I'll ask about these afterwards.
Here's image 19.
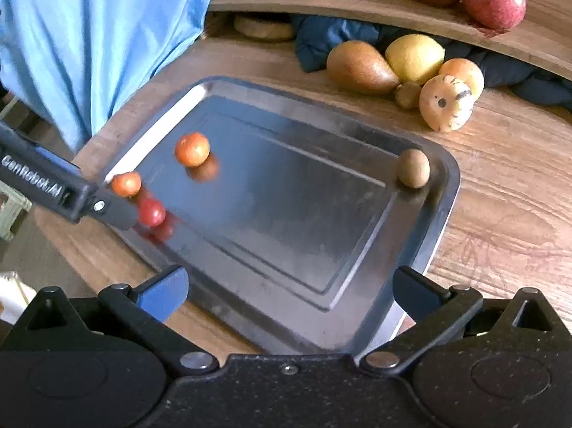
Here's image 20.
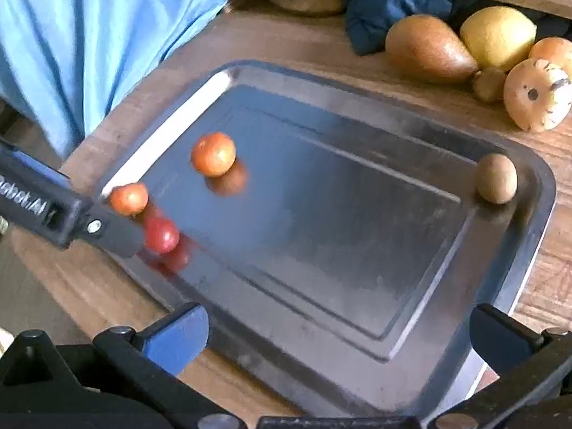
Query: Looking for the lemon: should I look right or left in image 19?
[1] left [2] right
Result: [2] right
